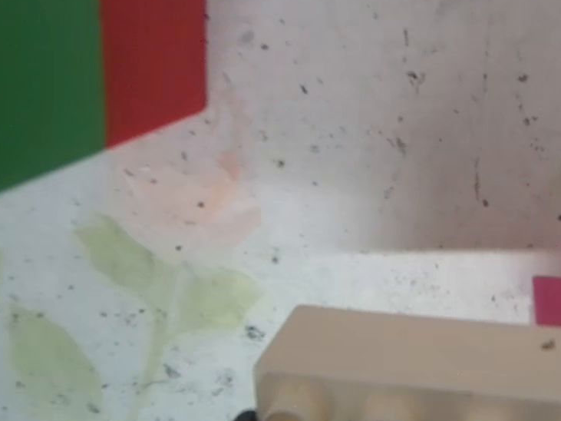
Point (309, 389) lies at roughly 3.6 inches from the camera.
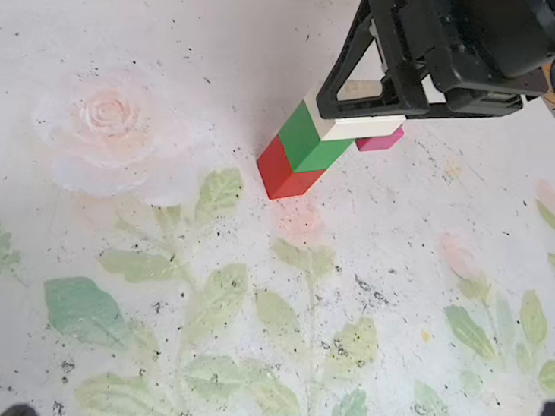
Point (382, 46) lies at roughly 10.1 inches from the camera.
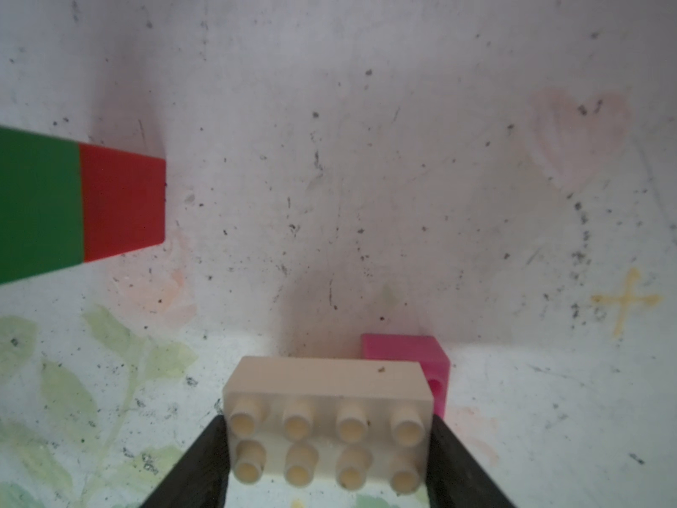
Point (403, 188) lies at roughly 4.4 inches from the camera.
